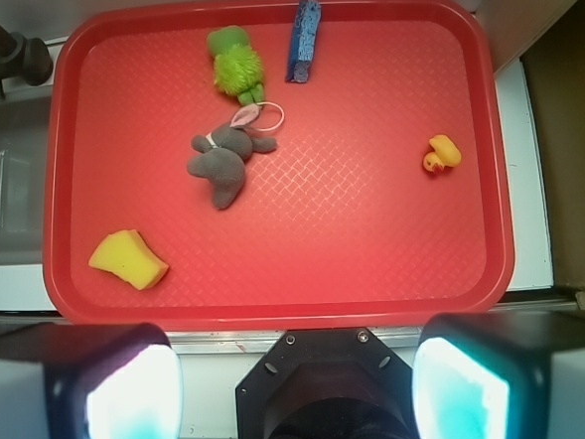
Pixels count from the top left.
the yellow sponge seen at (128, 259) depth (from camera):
27 cm
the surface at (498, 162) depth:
29 cm
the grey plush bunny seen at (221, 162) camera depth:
27 cm
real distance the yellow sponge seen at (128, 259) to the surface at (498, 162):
33 cm
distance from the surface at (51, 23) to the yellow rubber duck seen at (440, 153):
42 cm
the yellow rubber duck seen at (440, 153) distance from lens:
29 cm
